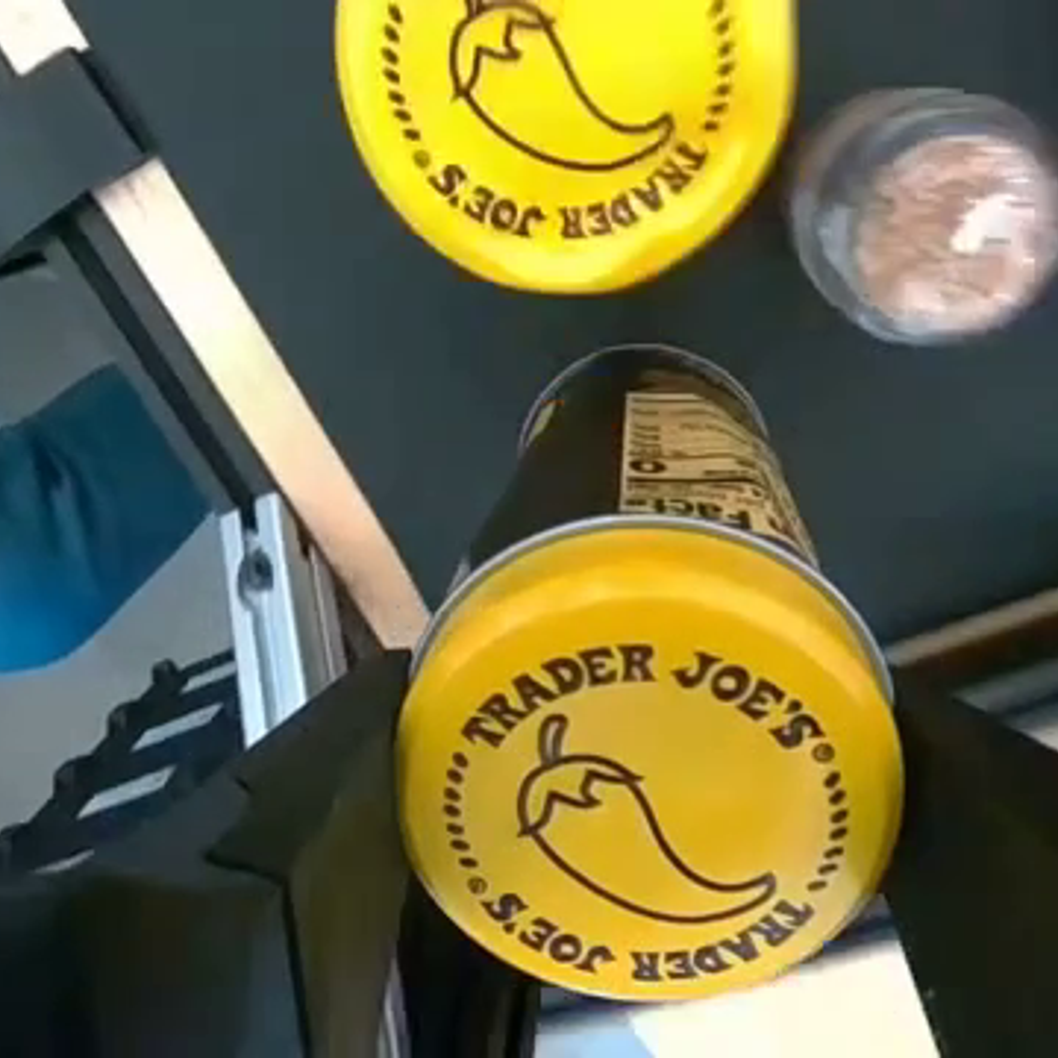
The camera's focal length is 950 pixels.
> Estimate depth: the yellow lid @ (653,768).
8.5 cm, roughly.
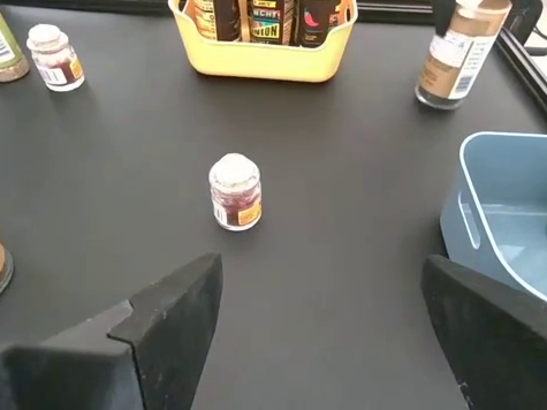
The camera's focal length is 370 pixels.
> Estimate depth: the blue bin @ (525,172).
31.8 cm, roughly.
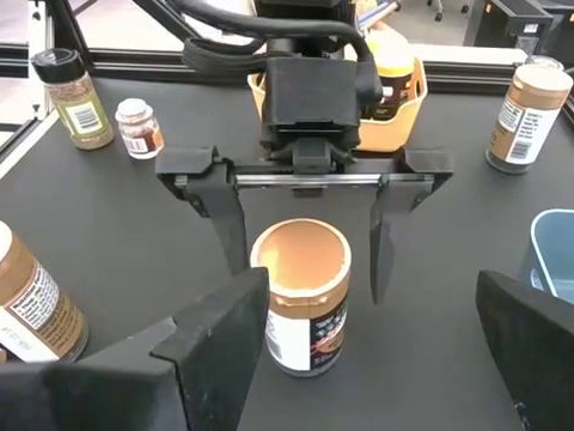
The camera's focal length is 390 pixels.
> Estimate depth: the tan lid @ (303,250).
23.0 cm, roughly.
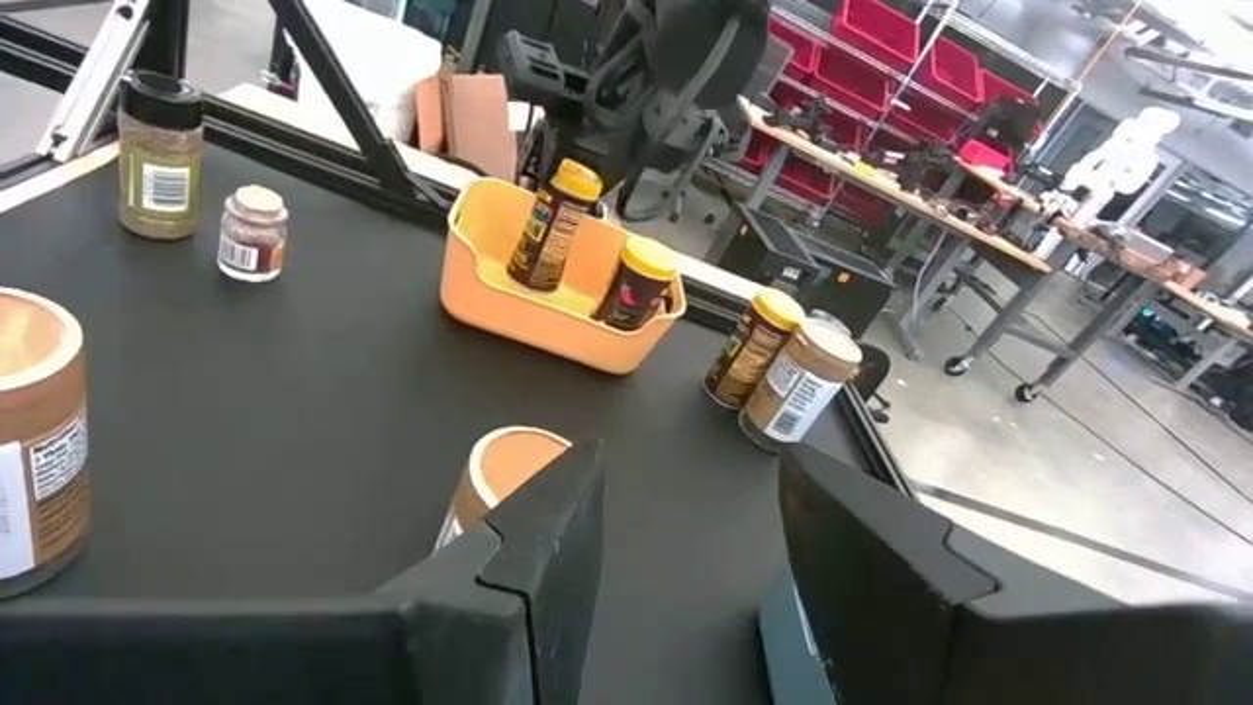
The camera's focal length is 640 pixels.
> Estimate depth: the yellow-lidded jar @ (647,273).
50.8 cm, roughly.
